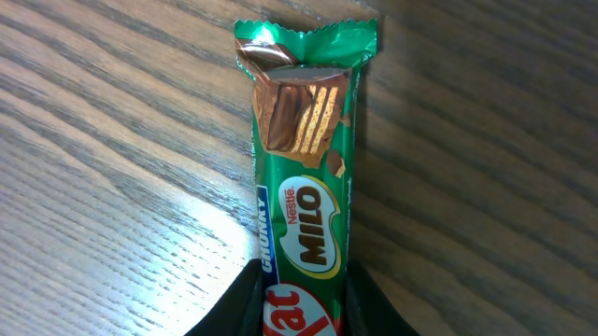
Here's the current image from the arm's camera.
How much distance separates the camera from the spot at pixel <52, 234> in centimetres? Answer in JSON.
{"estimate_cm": 10.7}
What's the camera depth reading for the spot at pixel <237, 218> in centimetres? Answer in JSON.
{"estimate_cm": 10.2}
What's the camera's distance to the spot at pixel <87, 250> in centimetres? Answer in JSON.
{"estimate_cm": 10.7}
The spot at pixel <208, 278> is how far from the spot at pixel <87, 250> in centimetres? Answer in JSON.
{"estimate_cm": 4.5}
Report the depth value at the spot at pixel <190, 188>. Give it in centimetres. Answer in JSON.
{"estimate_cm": 10.2}
